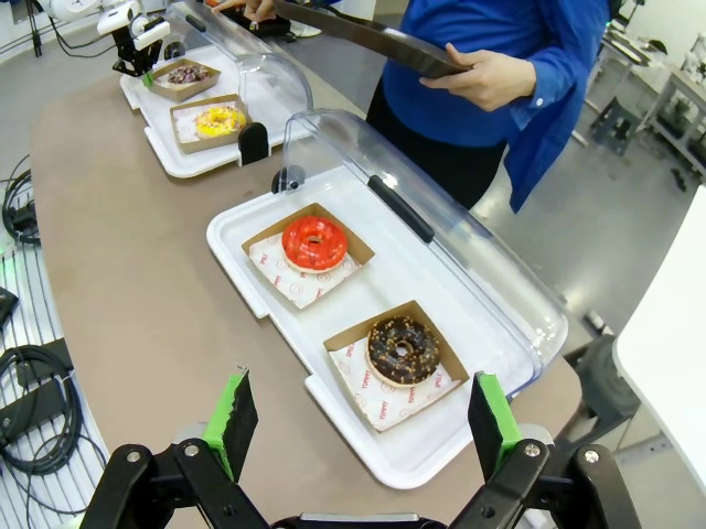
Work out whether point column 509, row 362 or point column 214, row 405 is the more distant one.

point column 509, row 362

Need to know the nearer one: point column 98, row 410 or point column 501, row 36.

point column 98, row 410

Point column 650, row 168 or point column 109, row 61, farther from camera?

point column 650, row 168

